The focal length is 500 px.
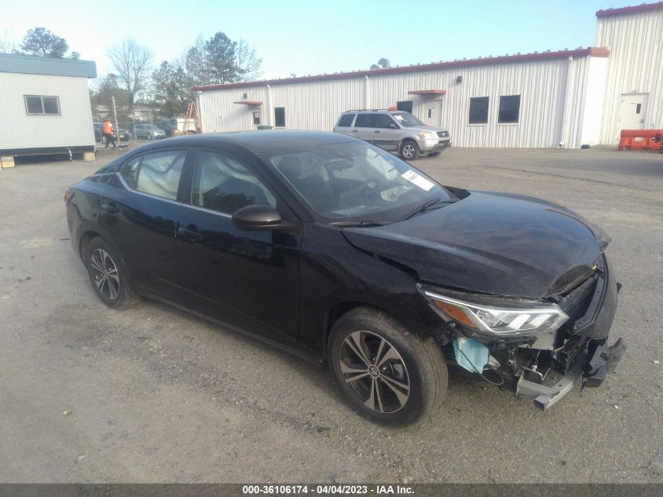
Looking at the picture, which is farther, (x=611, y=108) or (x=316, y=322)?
(x=611, y=108)

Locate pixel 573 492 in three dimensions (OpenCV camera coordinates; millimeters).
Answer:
(1180, 1193, 2425)

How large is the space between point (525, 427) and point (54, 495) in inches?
102

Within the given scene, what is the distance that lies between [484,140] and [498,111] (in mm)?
1501

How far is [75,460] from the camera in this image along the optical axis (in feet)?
9.22

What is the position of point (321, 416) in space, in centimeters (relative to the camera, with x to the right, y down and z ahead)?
(-6, 105, 311)

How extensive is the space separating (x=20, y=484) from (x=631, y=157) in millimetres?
20544

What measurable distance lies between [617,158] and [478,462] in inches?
740

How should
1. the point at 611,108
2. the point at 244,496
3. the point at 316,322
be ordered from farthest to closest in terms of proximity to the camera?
the point at 611,108
the point at 316,322
the point at 244,496

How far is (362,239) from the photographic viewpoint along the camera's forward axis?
9.52ft

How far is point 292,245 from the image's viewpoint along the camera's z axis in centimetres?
312

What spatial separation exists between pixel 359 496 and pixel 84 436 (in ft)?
5.65

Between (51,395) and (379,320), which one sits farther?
(51,395)

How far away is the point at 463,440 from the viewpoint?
2833 millimetres

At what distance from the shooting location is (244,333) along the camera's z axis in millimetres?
3667

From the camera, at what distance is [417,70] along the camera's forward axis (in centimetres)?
2600

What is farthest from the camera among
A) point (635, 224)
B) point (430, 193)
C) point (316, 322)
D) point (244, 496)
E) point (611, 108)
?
point (611, 108)

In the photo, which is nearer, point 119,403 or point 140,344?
point 119,403

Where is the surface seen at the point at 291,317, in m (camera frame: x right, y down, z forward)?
(-0.26, 0.45, 3.24)

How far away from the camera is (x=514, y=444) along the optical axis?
2.78 m

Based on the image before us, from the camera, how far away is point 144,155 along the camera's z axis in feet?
14.7

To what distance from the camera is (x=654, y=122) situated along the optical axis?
78.2ft

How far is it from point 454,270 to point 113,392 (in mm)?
2504
